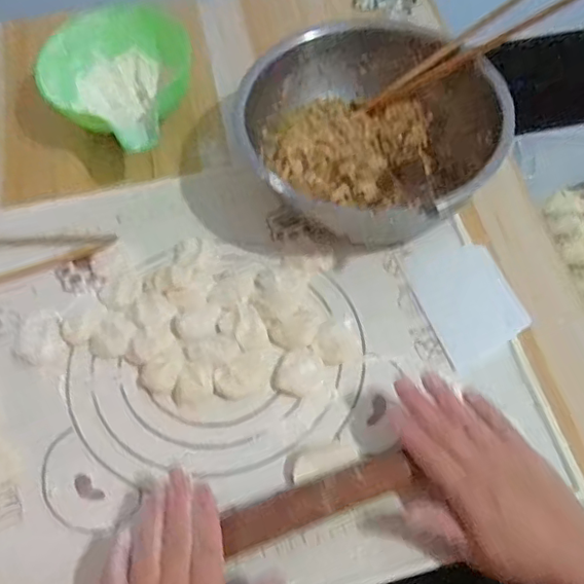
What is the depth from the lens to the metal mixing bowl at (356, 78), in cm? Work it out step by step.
Edge pixels: (232, 133), (515, 133)
Actual size across the line of sight ~ 25.3 cm
Size in pixels = 515 - 232 = 283 px
Focal length ~ 590 px
Depth = focal length * actual size / size in pixels = 590 * 25.3 / 283 = 52.7 cm
